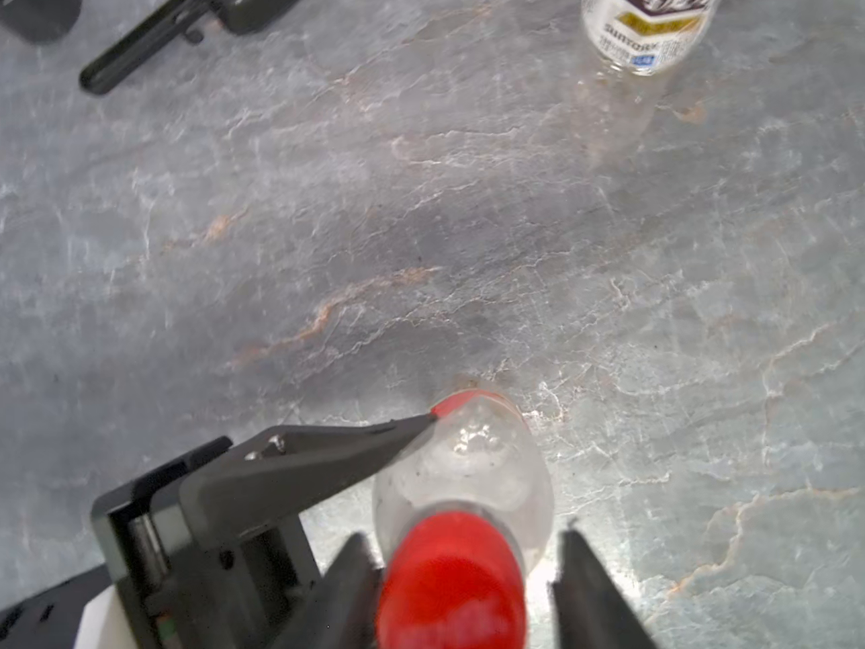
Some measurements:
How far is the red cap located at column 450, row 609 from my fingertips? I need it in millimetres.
13 mm
